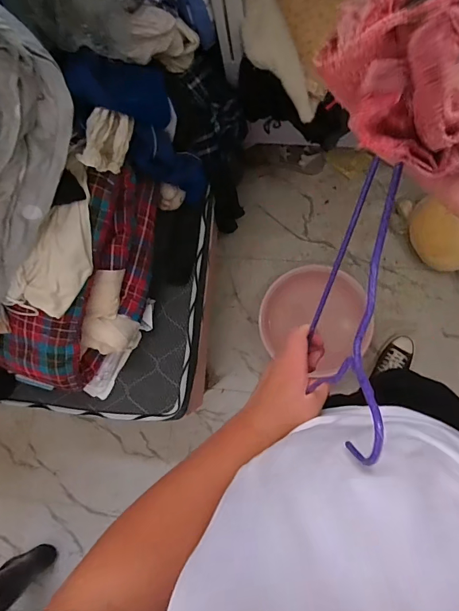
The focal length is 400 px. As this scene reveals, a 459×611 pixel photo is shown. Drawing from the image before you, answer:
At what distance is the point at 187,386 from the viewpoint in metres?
1.063

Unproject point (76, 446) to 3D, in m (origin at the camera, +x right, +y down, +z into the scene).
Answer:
(-0.564, 0.519, 1.464)

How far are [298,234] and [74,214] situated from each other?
844mm

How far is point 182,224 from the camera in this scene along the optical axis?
1.062 meters

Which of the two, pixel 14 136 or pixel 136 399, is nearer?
pixel 14 136

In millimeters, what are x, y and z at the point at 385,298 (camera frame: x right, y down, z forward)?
(538, -23, 1372)

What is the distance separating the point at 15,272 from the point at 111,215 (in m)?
0.226

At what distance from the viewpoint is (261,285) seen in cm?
145.1

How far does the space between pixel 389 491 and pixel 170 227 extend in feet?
2.959

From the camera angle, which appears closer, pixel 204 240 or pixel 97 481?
pixel 204 240

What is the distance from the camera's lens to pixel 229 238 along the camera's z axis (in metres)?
1.383

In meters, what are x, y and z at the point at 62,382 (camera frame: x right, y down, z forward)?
(-0.394, 0.182, 0.935)

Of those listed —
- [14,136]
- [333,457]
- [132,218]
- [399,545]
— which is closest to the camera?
[399,545]

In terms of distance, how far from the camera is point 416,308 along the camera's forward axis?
1330mm

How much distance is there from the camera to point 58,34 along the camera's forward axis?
2.245 ft

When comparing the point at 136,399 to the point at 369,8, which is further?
the point at 136,399

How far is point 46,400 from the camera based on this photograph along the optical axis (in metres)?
1.070

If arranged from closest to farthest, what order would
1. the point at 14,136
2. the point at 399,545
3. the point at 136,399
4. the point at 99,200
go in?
the point at 399,545 < the point at 14,136 < the point at 99,200 < the point at 136,399

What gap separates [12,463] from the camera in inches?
58.21

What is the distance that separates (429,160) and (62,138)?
2.105 ft

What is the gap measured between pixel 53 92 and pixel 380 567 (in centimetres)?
76.3

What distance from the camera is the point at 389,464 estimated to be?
305 millimetres

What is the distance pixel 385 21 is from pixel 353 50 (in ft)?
0.073
